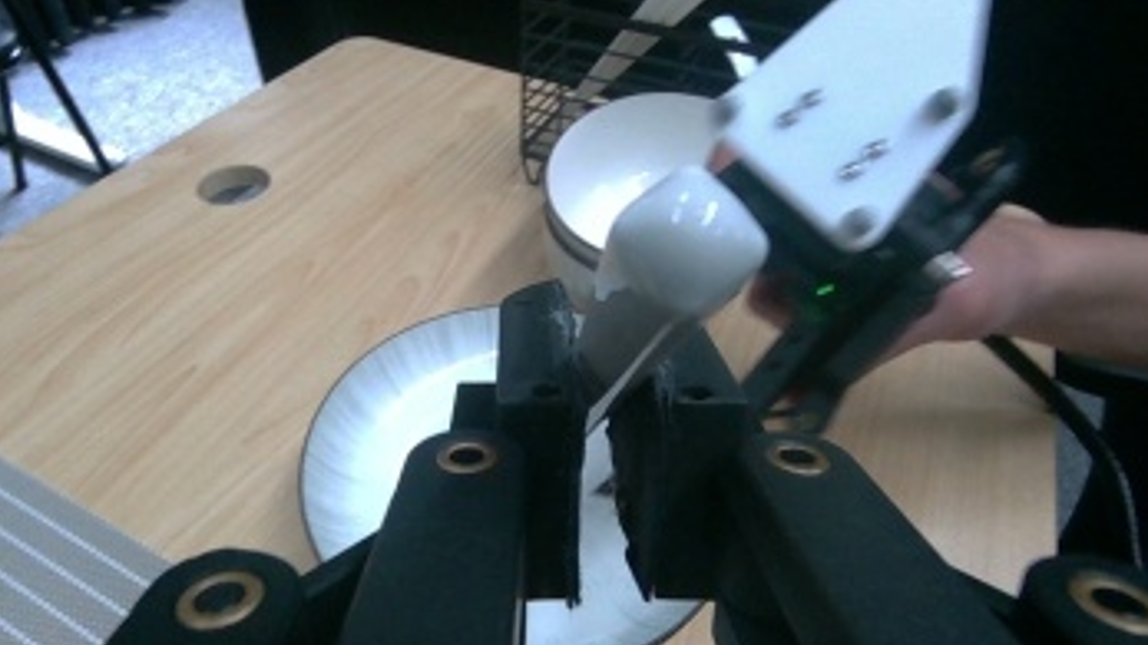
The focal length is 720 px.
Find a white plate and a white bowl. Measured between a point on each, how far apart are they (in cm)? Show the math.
White plate: pixel (388, 405), depth ≈ 33.6 cm
White bowl: pixel (646, 133), depth ≈ 39.2 cm
Offset across the image ≈ 19.2 cm
Depth offset = 39.2 - 33.6 = 5.6 cm
Distance = √(offset across the image² + depth offset²) = √(19.2² + 5.6²) = 20.0 cm
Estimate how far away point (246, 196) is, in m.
0.49
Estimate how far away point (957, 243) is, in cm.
21.4
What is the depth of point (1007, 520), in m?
0.32
